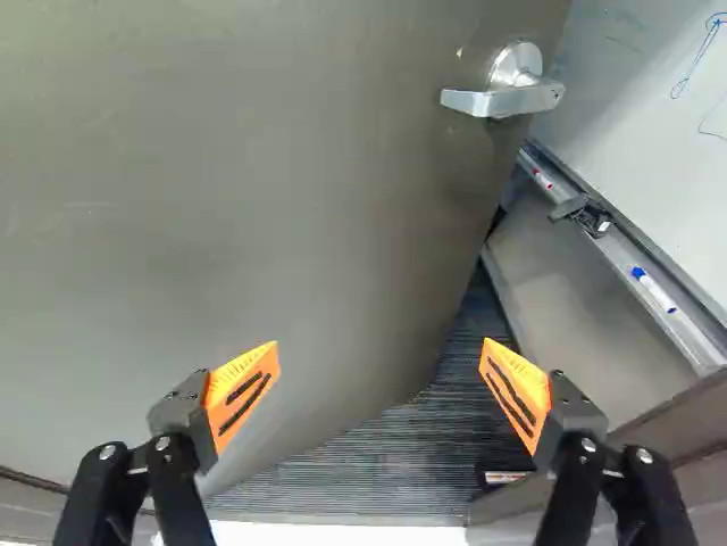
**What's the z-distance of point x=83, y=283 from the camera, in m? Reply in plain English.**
The camera is separated from point x=83, y=283 by 0.272 m.

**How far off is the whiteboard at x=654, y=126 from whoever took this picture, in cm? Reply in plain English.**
The whiteboard at x=654, y=126 lies at roughly 57.4 cm from the camera.

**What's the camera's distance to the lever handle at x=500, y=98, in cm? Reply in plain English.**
The distance between the lens and the lever handle at x=500, y=98 is 29.3 cm.

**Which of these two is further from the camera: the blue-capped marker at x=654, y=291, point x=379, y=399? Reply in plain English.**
Between the blue-capped marker at x=654, y=291 and point x=379, y=399, the greater distance from the camera belongs to point x=379, y=399.

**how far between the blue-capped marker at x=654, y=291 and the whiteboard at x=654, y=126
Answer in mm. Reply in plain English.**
The vector from the blue-capped marker at x=654, y=291 to the whiteboard at x=654, y=126 has a length of 366 mm.

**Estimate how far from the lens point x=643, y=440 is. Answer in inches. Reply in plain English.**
Looking through the camera, point x=643, y=440 is about 10.9 in away.

